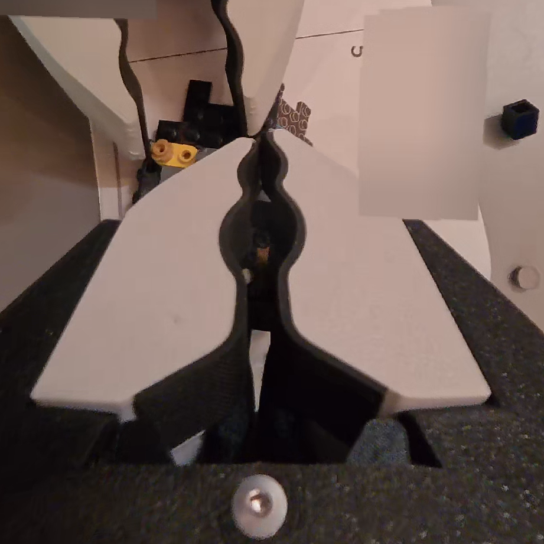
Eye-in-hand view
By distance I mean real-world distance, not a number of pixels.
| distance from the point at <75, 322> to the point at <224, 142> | 0.095 m. |
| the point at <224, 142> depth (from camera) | 0.155 m. |
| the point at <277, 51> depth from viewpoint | 0.126 m. |
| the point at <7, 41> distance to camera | 0.158 m. |
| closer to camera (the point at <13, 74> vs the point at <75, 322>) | The point at <75, 322>. |
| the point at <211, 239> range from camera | 0.091 m. |
